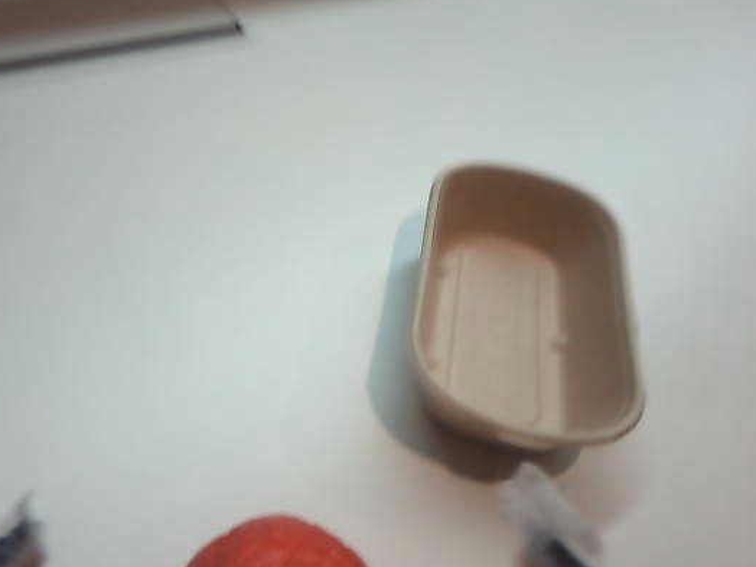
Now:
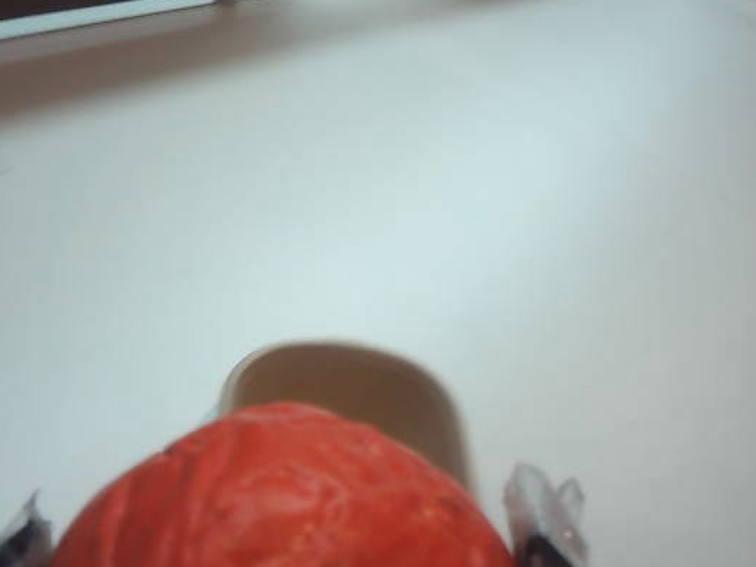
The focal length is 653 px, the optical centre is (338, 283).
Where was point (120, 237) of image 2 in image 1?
[344, 95]
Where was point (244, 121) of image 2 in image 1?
[445, 22]
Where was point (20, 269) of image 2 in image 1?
[274, 107]
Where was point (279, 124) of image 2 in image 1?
[474, 27]
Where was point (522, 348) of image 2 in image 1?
[676, 220]
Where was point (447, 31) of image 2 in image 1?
out of view
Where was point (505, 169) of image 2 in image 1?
[682, 83]
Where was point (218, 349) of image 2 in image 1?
[416, 180]
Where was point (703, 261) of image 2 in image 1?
out of view
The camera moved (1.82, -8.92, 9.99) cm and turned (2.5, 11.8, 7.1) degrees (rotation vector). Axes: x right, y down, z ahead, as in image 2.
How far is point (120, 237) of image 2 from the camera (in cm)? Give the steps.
Match in image 1: (344, 95)
Lens distortion: small
Corrected for the turn = (344, 95) rotated by (-2.5, -11.8, -7.1) degrees = (187, 131)
Shift in y = 131 - 237 = -106 px
Pixels from centre = 131 - 283 = -152 px
Depth = (focal length × move down - pixels from centre × move ahead) / shift = (653 × (-8.92) - (-152) × 9.99) / (-106) = (-5824.76 - (-1518.48)) / (-106) = -4306.28 / (-106) = 40.6 cm
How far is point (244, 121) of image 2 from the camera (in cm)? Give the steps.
Match in image 1: (445, 22)
Lens distortion: small
Corrected for the turn = (445, 22) rotated by (-2.5, -11.8, -7.1) degrees = (279, 54)
Shift in y = 54 - 121 = -67 px
Pixels from centre = 54 - 283 = -229 px
Depth = (focal length × move down - pixels from centre × move ahead) / shift = (653 × (-8.92) - (-229) × 9.99) / (-67) = (-5824.76 - (-2287.71)) / (-67) = -3537.05 / (-67) = 52.8 cm
